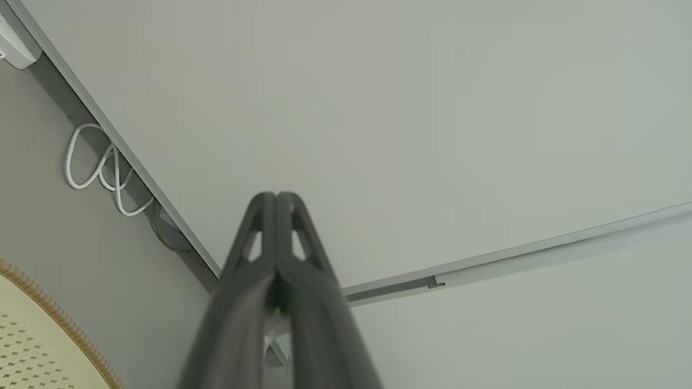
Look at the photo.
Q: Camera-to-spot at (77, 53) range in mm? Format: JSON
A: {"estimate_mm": 582}
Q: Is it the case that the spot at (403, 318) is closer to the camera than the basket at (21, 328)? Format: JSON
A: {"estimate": false}
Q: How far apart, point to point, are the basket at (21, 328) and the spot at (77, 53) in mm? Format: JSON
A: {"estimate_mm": 412}
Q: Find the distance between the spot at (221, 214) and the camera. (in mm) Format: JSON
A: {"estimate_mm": 786}
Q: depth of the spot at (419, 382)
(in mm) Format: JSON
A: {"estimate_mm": 1143}
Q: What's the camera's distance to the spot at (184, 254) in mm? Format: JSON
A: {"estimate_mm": 904}
